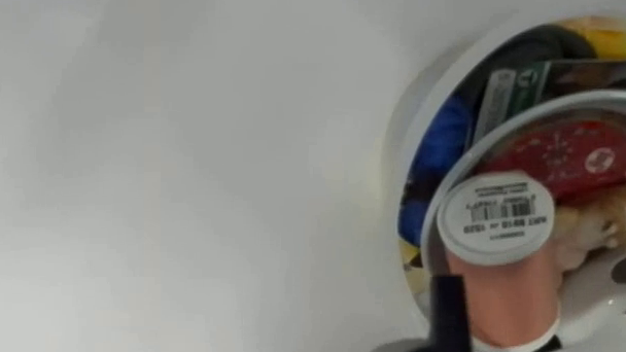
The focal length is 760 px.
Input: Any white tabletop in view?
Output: yep
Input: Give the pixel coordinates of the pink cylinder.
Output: (513, 303)
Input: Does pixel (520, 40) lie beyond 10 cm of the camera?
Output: yep
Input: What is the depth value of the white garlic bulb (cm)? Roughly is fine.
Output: not in this picture
